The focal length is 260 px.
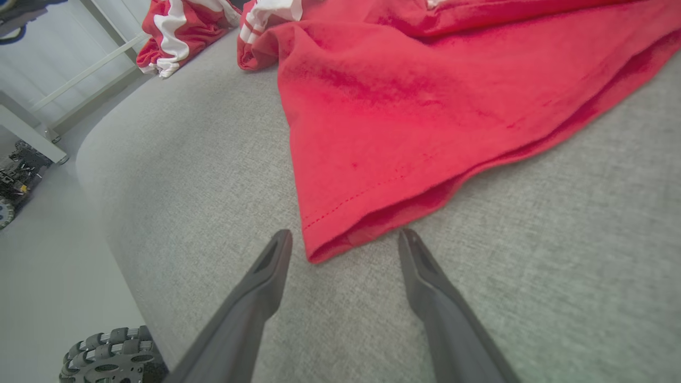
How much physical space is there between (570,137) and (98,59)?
2.781 metres

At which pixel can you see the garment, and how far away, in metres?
(399, 107), 0.129 metres

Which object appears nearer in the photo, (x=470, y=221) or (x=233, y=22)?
(x=470, y=221)

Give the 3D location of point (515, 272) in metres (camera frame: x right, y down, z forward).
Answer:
(0.054, 0.018, 0.081)

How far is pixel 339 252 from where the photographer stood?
10.5 cm

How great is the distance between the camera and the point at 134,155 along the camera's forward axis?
0.239m

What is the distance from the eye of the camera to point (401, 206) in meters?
0.104

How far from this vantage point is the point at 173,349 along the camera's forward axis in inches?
4.36

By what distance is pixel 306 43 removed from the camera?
0.536 feet

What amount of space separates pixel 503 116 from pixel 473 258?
61 mm

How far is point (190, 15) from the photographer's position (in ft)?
1.146

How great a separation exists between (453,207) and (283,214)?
7.6 centimetres

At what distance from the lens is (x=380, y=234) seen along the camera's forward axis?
0.339ft

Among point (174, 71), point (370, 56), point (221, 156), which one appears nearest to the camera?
point (370, 56)

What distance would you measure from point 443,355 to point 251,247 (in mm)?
92

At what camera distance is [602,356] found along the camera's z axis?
0.207ft

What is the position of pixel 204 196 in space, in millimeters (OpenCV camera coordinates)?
(-84, -10, 162)

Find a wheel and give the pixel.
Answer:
(107, 356)

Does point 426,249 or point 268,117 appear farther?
point 268,117
